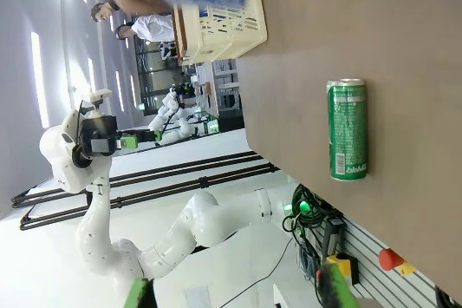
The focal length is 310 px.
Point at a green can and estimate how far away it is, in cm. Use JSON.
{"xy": [346, 93], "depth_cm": 37.5}
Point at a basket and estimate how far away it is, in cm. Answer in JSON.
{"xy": [212, 33], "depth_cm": 67.5}
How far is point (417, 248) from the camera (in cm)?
33.9
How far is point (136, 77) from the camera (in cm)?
600.2
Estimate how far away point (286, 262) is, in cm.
234.5
